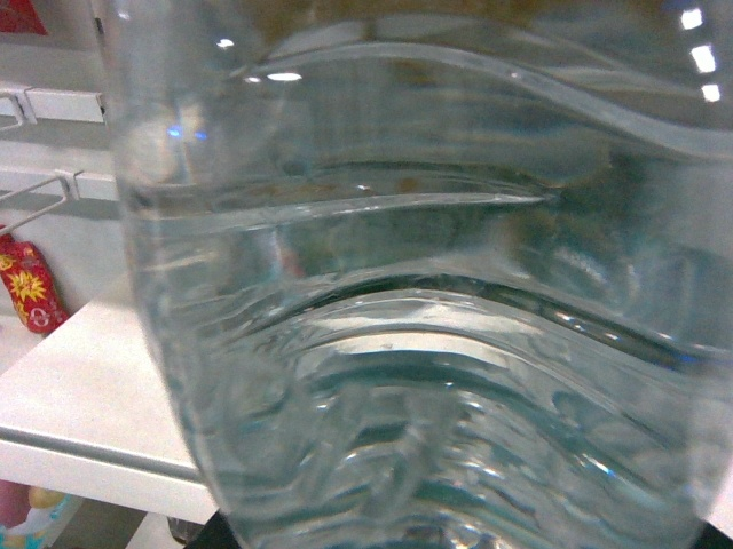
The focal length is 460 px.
Prompt: From the camera, how far is the spot at pixel column 57, row 442, in cm?
Response: 29.7 cm.

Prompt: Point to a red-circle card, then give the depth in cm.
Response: I can't answer that: there isn't a red-circle card in the photo.

Prompt: Which is nearest the camera out of the spot at pixel column 67, row 44 and the spot at pixel column 53, row 357?
Response: The spot at pixel column 53, row 357.

Prompt: What's the camera depth reading for the white shelf located at column 80, row 400, in cm?
Response: 32.4 cm.

